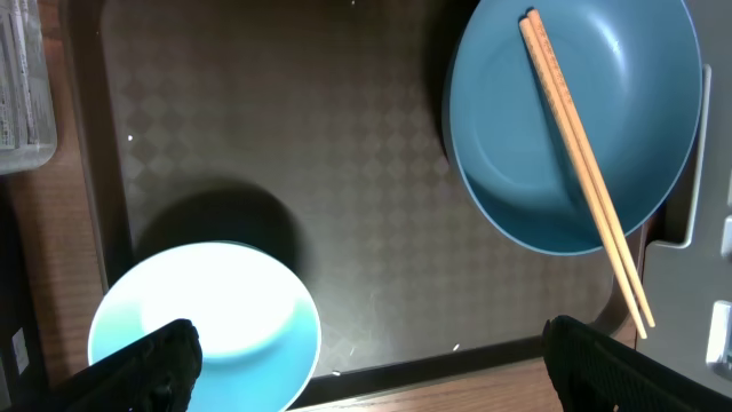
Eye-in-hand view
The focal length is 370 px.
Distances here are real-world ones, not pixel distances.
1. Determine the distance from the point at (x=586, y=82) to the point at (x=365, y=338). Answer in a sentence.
That's roughly 26.3 centimeters.
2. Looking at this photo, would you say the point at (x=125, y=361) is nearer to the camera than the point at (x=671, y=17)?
yes
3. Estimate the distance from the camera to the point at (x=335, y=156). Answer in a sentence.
It's 25.0 centimeters away.
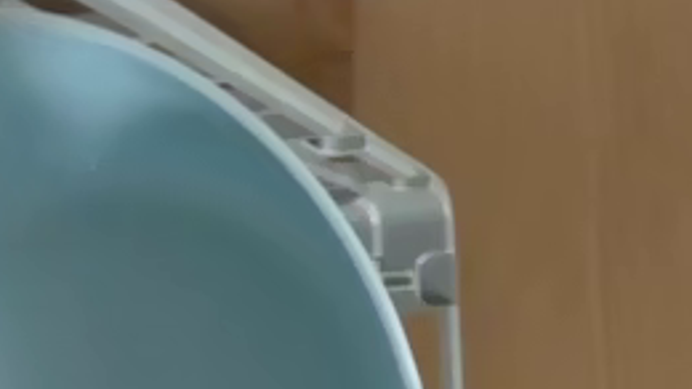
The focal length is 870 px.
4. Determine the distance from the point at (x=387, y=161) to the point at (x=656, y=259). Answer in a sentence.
That's roughly 23.3 centimeters.
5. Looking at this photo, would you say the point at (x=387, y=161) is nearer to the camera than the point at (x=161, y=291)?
no
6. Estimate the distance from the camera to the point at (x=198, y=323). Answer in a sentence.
It's 13.0 centimeters away.
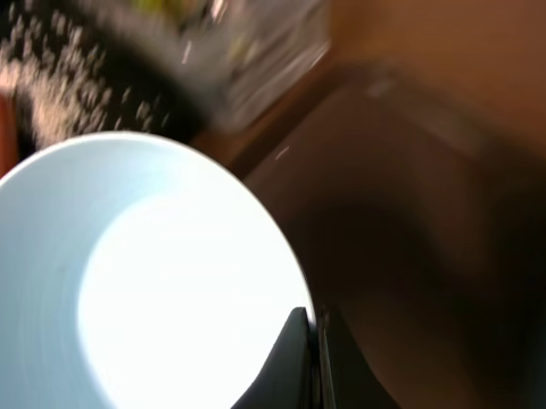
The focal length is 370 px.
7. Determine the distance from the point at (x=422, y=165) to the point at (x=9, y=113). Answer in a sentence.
That's roughly 31.4 centimeters.
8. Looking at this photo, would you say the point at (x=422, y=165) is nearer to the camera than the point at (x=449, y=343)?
no
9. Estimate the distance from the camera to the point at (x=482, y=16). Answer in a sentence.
It's 29.0 centimeters away.
